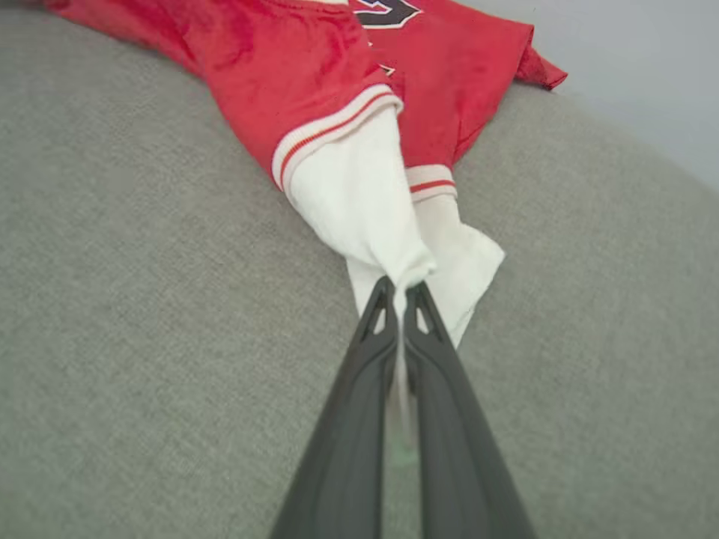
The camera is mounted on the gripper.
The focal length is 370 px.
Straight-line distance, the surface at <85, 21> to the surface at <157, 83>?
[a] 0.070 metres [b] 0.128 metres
a
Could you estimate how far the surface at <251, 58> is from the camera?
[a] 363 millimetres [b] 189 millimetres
b
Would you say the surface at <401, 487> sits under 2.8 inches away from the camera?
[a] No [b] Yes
a
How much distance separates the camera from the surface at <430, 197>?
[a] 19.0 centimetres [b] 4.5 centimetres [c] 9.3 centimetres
a
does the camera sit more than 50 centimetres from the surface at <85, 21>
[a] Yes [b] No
b
